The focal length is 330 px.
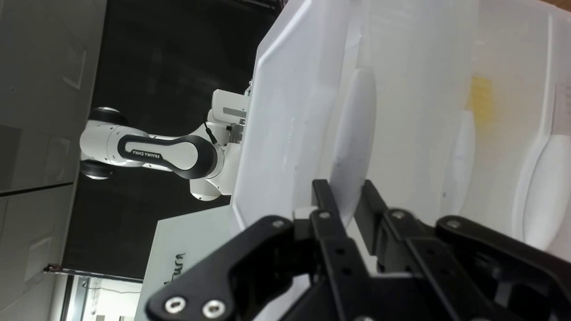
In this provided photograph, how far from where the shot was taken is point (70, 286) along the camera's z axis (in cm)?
416.8

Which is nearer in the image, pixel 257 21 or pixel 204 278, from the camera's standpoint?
pixel 204 278

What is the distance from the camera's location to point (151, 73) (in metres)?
2.035

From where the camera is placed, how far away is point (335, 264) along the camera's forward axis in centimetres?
9.2

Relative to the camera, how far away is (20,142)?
9.972ft

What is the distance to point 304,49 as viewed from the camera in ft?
0.823

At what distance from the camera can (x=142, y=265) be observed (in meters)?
1.956

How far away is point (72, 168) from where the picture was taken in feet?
13.360

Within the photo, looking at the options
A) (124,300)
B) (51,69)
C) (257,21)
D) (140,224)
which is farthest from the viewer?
(124,300)

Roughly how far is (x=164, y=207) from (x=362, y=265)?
2.038 m

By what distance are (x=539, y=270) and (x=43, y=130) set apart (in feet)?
13.654

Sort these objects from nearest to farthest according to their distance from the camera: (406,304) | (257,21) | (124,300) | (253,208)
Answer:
(406,304) → (253,208) → (257,21) → (124,300)

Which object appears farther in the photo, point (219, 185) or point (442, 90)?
point (219, 185)

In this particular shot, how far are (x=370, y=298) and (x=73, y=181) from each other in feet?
15.945

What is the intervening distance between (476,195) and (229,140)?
0.687 m

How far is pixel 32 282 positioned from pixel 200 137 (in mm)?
3996

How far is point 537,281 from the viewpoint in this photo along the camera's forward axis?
0.096 meters

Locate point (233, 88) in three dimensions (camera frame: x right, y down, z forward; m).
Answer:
(-0.344, -0.491, 2.170)

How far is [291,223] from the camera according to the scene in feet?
0.403

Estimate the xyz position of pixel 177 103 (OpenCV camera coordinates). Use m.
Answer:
(-0.687, -0.375, 2.084)

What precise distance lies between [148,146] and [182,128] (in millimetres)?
1358

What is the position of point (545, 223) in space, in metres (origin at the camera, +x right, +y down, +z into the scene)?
(0.184, 0.044, 0.233)
